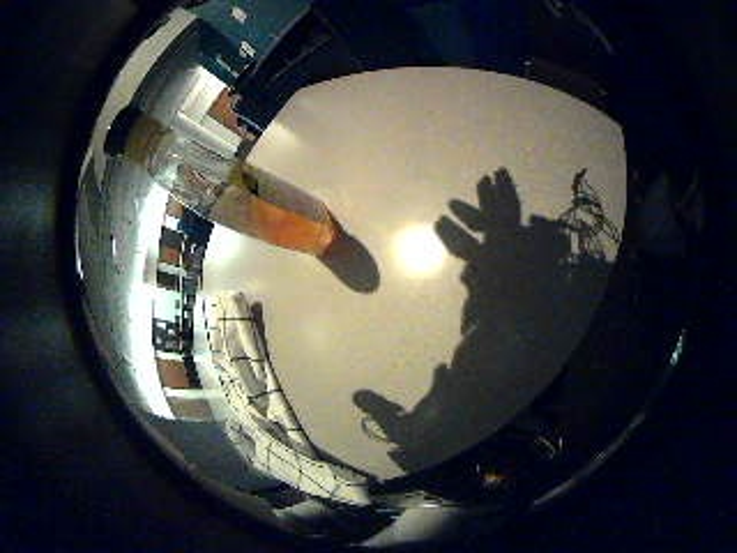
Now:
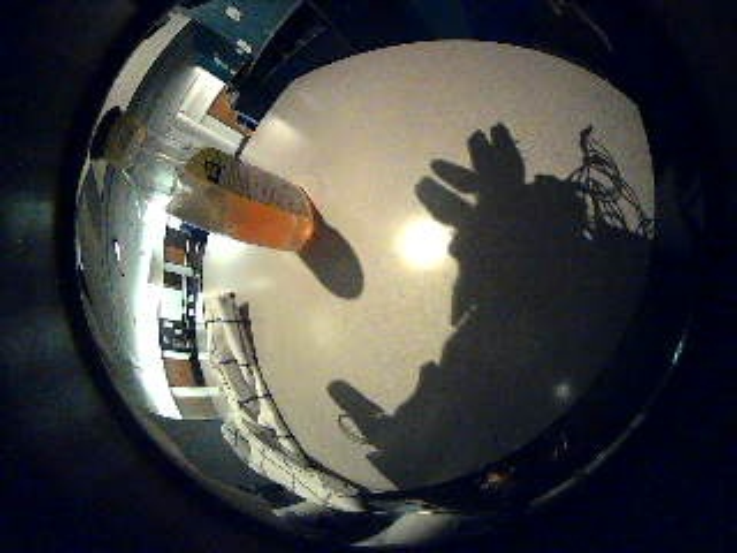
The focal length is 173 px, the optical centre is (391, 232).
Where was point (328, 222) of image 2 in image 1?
[346, 229]
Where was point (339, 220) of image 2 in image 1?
[356, 228]
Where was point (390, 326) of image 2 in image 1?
[403, 319]
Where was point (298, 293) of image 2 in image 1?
[314, 295]
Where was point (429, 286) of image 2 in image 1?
[436, 285]
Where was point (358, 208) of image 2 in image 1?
[373, 220]
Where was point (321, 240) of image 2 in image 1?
[339, 245]
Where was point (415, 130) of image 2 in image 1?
[423, 153]
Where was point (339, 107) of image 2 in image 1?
[350, 123]
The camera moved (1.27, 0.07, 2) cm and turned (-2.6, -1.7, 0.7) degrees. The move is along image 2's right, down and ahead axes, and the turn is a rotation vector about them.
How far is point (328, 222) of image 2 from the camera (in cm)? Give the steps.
In image 1: (346, 229)
Lens distortion: small
Corrected for the turn = (346, 229) rotated by (2.6, 1.7, -0.7) degrees = (351, 222)
Shift in x = 351 - 328 = 23 px
Pixels from centre = 351 - 391 = -40 px
Depth = (focal length * move right - pixels from centre * move ahead) / shift = (173 * 1.27 - (-40) * 2) / 23 = (219.71 - (-80)) / 23 = 299.71 / 23 = 13.0 cm
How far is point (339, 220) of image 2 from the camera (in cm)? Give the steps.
In image 1: (356, 228)
Lens distortion: small
Corrected for the turn = (356, 228) rotated by (2.6, 1.7, -0.7) degrees = (361, 221)
Shift in x = 361 - 339 = 22 px
Pixels from centre = 361 - 391 = -30 px
Depth = (focal length * move right - pixels from centre * move ahead) / shift = (173 * 1.27 - (-30) * 2) / 22 = (219.71 - (-60)) / 22 = 279.71 / 22 = 12.7 cm
